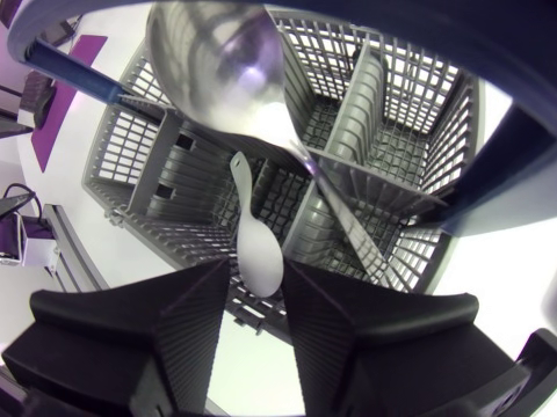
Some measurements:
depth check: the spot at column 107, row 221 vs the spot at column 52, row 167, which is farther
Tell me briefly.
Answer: the spot at column 52, row 167
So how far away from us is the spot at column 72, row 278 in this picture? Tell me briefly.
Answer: Around 0.285 m.
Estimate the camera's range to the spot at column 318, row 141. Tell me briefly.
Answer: I'd estimate 0.234 m.
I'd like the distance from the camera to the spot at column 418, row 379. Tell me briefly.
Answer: It's roughly 0.030 m from the lens.
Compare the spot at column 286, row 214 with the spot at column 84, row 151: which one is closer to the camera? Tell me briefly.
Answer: I'd say the spot at column 286, row 214.
